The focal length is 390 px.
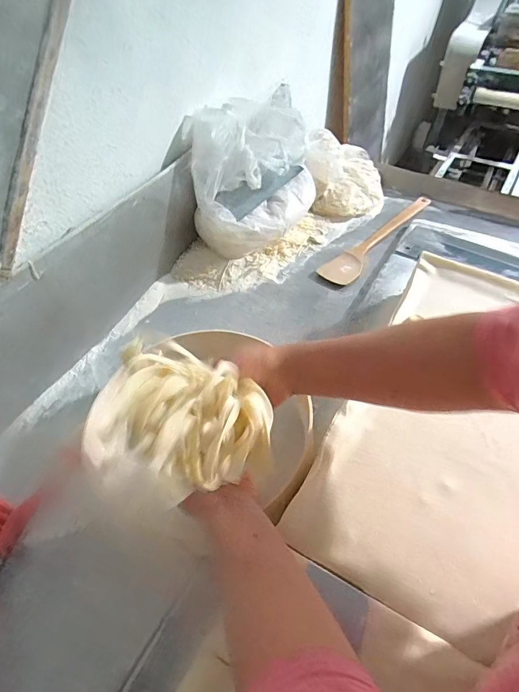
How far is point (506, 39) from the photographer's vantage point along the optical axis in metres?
1.665

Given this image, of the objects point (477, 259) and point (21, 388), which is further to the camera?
point (477, 259)

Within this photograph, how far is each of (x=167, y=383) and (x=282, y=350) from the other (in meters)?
0.123

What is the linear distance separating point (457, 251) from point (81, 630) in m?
0.890

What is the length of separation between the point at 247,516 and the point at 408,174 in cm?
91.9

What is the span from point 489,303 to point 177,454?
52.3cm

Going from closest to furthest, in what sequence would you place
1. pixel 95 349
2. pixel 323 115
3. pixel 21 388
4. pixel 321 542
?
1. pixel 321 542
2. pixel 21 388
3. pixel 95 349
4. pixel 323 115

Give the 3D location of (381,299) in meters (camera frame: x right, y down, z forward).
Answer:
(0.229, -0.088, 0.733)

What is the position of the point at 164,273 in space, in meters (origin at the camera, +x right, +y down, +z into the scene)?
(-0.191, -0.146, 0.791)

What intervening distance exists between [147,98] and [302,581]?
670mm

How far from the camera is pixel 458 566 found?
14.79 inches

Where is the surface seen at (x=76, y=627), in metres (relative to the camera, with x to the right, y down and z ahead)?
(-0.213, 0.327, 0.454)

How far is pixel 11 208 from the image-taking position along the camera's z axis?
430 mm

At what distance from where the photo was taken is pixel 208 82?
0.701 m

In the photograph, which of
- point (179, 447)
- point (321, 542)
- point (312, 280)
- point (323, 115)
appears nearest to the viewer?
point (179, 447)

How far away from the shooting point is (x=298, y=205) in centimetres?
82.2

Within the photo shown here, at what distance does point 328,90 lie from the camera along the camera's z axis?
114.9cm

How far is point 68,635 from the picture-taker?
44.9 cm

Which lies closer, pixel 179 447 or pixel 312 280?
pixel 179 447

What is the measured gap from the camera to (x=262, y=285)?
78.7 centimetres

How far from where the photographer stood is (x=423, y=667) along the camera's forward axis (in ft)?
1.076

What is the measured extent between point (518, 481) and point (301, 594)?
0.950ft
